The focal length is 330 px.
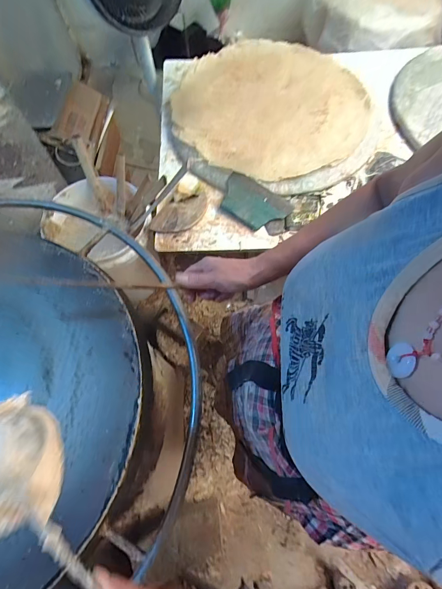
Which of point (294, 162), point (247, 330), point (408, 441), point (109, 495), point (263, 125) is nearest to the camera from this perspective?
point (408, 441)

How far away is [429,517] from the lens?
0.183 metres

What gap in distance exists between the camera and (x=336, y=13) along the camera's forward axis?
151.1 centimetres

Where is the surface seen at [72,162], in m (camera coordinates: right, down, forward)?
(-0.449, -0.398, 0.984)

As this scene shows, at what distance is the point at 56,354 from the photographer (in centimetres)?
54.7

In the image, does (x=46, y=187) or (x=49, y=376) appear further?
(x=46, y=187)

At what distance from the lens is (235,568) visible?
1.112 metres

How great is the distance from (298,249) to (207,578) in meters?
1.220

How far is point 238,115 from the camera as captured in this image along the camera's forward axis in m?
1.005

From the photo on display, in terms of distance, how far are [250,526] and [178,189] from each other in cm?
116.0

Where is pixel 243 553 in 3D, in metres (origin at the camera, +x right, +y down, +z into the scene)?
(0.079, 0.897, 1.127)

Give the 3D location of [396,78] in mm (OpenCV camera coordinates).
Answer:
(558, -687, 1035)

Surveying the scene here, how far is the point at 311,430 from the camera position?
244 mm

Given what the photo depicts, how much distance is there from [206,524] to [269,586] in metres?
0.286

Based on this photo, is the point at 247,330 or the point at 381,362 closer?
the point at 381,362

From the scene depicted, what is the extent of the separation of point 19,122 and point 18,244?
426 mm

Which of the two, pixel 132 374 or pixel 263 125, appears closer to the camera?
pixel 132 374

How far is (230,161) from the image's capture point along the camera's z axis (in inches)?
35.13

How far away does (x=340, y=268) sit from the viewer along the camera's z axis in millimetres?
279

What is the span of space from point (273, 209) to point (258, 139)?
274 mm

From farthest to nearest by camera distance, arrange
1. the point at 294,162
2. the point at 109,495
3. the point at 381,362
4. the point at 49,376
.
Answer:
the point at 294,162, the point at 49,376, the point at 109,495, the point at 381,362

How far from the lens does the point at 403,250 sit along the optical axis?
0.790 ft
